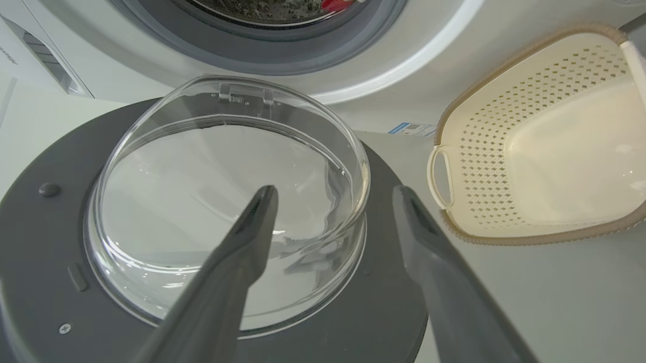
Is the spot at pixel (123,23) or is the spot at pixel (28,353) the farther one from the camera? Return JSON. -> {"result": "spot at pixel (123,23)"}
I'd like the distance from the camera to the spot at pixel (130,32). (in millimeters) Return JSON. -> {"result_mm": 356}
ok so the spot at pixel (39,279) and the spot at pixel (452,290), which one is further away from the camera in this shot
Return JSON. -> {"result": "spot at pixel (39,279)"}
What's the depth of the spot at pixel (441,2) in this frame? (in millimeters) Return JSON. -> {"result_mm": 321}
Please report the distance between the lens and the spot at pixel (582,123). (in millimeters) Return JSON. -> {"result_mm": 383}
